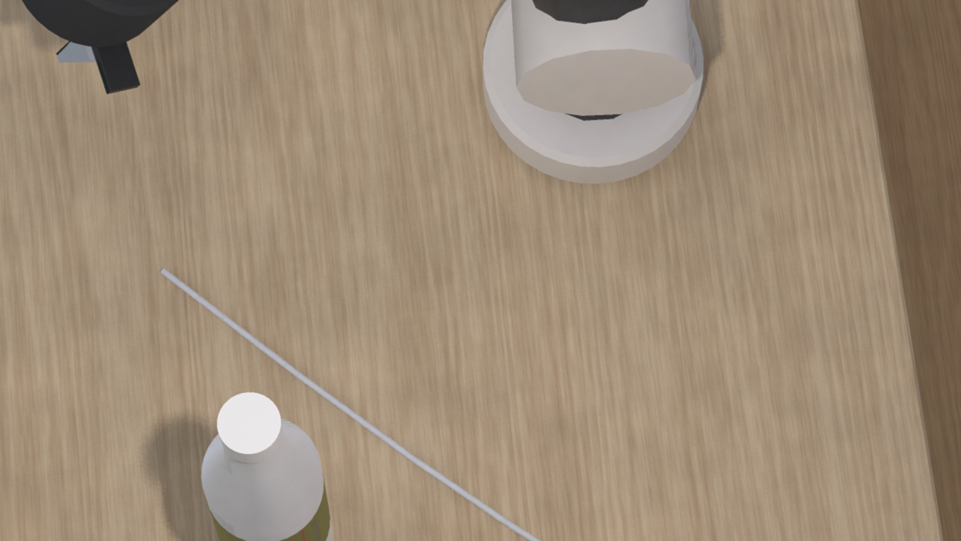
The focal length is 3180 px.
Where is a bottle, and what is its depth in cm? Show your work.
Pixel: (263, 476)
Endpoints: (202, 481), (320, 461)
Size in pixels = √((320 − 202)² + (481 − 461)²) = 120 px
Actual size ≈ 5.9 cm
Distance = focal length × actual size ÷ size in pixels = 3180 × 5.9 ÷ 120 = 156.3 cm
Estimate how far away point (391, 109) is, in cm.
179.5
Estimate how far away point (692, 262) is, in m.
1.767
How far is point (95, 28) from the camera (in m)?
1.570
